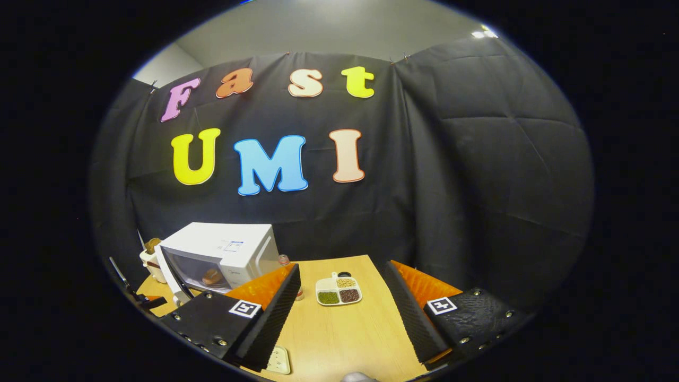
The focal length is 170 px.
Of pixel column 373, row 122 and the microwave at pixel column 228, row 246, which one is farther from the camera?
pixel column 373, row 122
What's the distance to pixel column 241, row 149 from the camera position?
roughly 68.4 centimetres
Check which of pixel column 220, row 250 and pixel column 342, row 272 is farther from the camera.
pixel column 342, row 272
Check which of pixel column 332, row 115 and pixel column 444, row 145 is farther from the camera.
pixel column 332, row 115
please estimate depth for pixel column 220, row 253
roughly 35.9 centimetres
